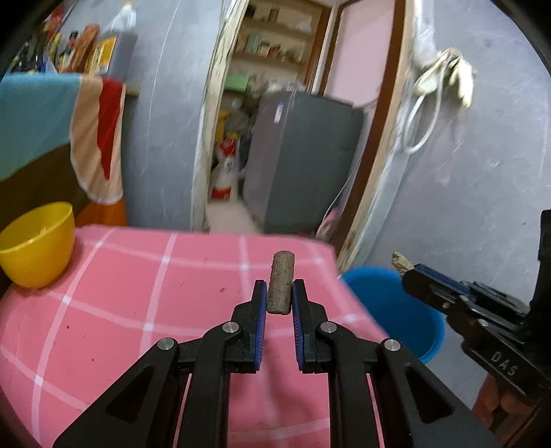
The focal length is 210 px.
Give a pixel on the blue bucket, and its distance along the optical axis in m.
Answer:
(396,310), 0.450 m

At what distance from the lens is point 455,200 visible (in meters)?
0.57

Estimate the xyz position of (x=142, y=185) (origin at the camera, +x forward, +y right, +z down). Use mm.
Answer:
(556, -421, -147)

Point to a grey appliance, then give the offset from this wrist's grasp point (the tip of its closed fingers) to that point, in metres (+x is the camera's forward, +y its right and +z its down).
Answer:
[303, 162], offset (0.948, 0.145, -0.405)

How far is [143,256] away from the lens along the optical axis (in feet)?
0.77

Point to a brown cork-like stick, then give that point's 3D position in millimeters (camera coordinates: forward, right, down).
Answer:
(281,284), at (112, 3, 29)

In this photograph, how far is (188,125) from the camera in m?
0.52

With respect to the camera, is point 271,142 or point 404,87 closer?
point 404,87

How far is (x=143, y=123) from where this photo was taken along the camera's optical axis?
461 millimetres

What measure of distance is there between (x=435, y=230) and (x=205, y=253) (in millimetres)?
821

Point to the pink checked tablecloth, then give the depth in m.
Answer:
(138, 293), 0.187 m

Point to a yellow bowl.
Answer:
(38, 245)

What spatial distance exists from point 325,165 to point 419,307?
928 mm

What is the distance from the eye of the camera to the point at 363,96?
1048 mm

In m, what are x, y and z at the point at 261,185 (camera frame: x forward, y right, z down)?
(1.229, -0.090, -0.275)

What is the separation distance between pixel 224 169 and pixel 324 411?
1.53 metres

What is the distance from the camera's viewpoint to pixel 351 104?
38.35 inches

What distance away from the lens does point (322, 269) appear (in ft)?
0.92

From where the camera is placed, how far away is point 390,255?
88.9cm

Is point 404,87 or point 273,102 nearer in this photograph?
point 404,87

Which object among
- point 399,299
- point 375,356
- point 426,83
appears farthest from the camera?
point 426,83

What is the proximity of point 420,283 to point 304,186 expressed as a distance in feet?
3.58
